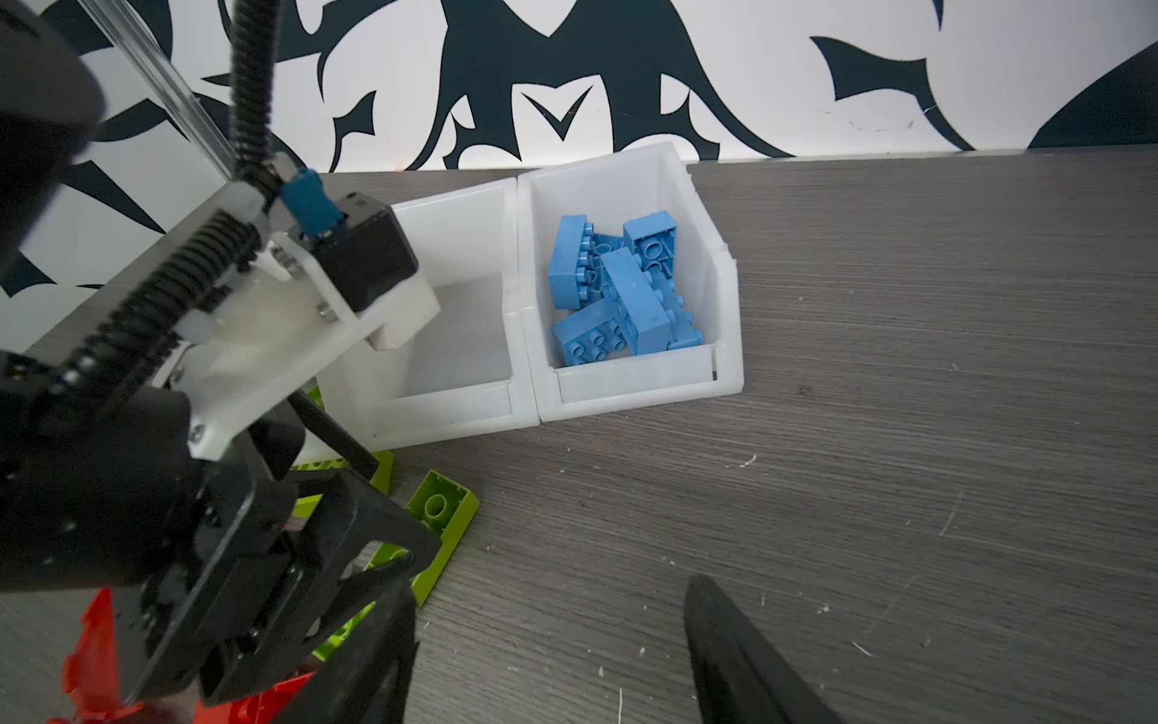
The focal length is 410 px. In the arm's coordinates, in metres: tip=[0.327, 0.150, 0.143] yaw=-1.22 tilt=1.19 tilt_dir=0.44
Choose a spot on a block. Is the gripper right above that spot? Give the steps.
Block: at (569, 267)
Going straight down, the gripper lands at: (613, 667)
Offset right in the image ≈ -0.001 m
Offset up in the image ≈ 0.198 m
Image right, in the arm's axes = (cos(yaw), sin(yaw)) = (cos(-1.22), sin(-1.22)) = (0.344, -0.939)
Image up, in the arm's axes = (-sin(yaw), cos(yaw)) = (0.939, 0.344)
Move = offset right × image right + offset up × image up = -0.001 × (0.344, -0.939) + 0.198 × (0.939, 0.344) = (0.186, 0.069) m
Target = tip + move = (0.327, 0.150) + (0.186, 0.069) = (0.513, 0.219) m
Distance to move = √(0.186² + 0.069²) = 0.198 m
Lined up (within 0.02 m)? 0.198 ≥ 0.02, so no
